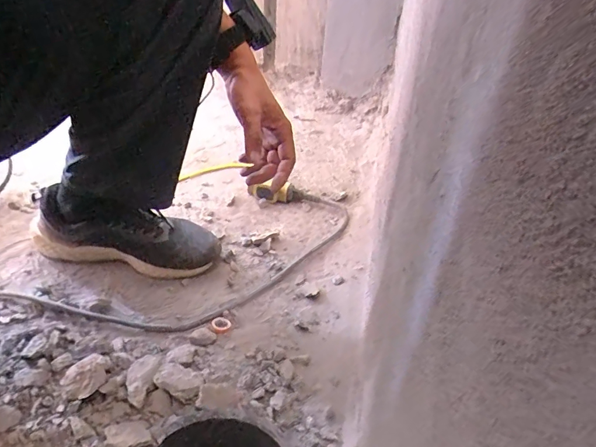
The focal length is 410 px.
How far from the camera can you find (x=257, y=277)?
65.8 centimetres

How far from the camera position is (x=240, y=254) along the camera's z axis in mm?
691

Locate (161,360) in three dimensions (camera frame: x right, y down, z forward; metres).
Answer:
(-0.166, 0.166, 0.503)

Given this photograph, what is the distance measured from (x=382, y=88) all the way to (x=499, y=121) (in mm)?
1103

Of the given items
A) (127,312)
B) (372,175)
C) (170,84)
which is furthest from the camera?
(372,175)

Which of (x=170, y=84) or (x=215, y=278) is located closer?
(x=170, y=84)

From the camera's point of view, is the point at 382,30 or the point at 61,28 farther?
the point at 382,30

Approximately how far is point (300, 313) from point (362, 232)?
216mm

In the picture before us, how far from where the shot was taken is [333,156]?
38.88 inches

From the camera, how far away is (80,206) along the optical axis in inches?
22.30

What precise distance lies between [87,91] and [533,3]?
406 millimetres

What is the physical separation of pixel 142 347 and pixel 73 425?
111 millimetres

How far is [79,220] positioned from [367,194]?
515 millimetres

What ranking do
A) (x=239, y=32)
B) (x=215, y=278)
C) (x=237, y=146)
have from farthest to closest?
(x=237, y=146) > (x=215, y=278) > (x=239, y=32)

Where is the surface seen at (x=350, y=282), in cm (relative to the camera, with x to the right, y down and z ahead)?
(7.9, 8.9, 62.6)

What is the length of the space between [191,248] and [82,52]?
1.066 feet

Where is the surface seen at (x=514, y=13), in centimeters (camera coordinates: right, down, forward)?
(7.4, -7.2, 14.2)

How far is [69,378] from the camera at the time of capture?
0.467 m

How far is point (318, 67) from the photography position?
1339mm

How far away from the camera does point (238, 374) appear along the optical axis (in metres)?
0.506

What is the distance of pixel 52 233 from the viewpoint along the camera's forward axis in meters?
0.599

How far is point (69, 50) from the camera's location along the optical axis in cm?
37.3

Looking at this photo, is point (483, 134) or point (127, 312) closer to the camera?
point (483, 134)
